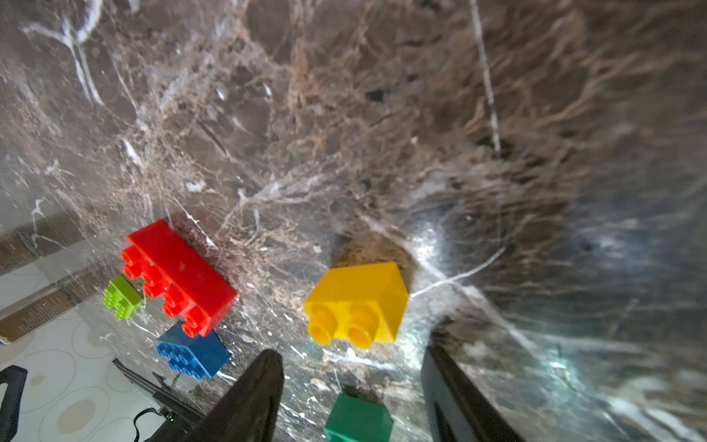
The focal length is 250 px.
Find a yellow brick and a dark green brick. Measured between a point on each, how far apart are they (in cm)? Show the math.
Yellow brick: pixel (357, 302), depth ≈ 8.0 cm
Dark green brick: pixel (357, 419), depth ≈ 13.4 cm
Difference across the image ≈ 7.6 cm
Depth difference = 13.4 − 8.0 = 5.4 cm
Straight-line distance = √(difference across the image² + depth difference²) = √(7.6² + 5.4²) = 9.3 cm
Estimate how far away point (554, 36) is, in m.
0.047
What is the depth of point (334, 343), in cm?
12.9
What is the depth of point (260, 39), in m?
0.073
